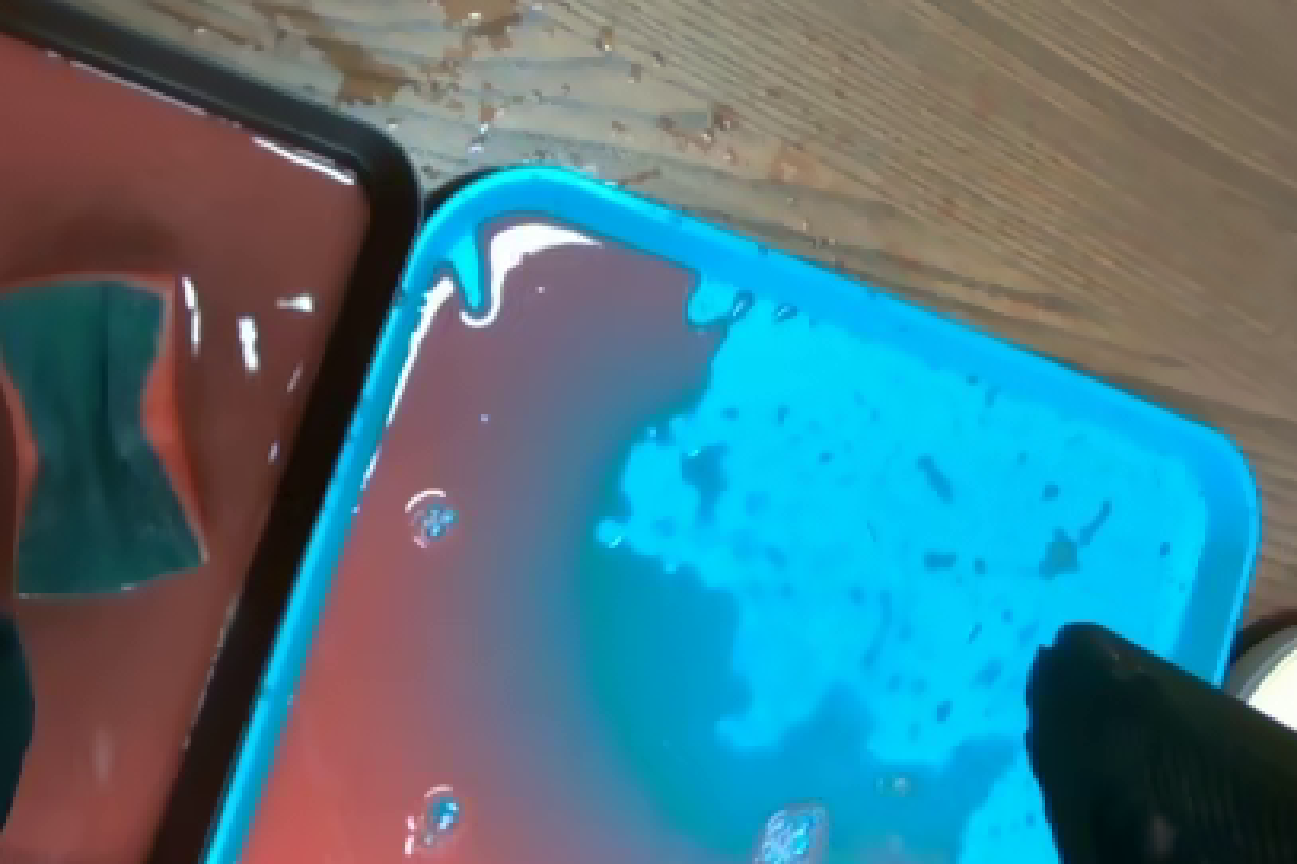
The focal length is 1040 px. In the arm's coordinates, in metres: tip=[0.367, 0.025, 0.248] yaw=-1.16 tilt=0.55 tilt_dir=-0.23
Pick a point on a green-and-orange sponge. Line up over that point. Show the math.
Green-and-orange sponge: pixel (94, 435)
Spot straight below the gripper: (262, 387)
Error right in the image ≈ -0.048 m
Error up in the image ≈ -0.011 m
Image right, in the arm's axes = (cos(yaw), sin(yaw)) = (cos(-1.16), sin(-1.16)) = (0.399, -0.917)
Image up, in the arm's axes = (-sin(yaw), cos(yaw)) = (0.917, 0.399)
Move = error right × image right + error up × image up = -0.048 × (0.399, -0.917) + (-0.011) × (0.917, 0.399) = (-0.029, 0.040) m
Goal = tip + move = (0.367, 0.025) + (-0.029, 0.040) = (0.338, 0.065) m
Length of the move = √((-0.029)² + 0.040²) = 0.049 m
Lined up already (within 0.02 m)? 0.049 ≥ 0.02, so no
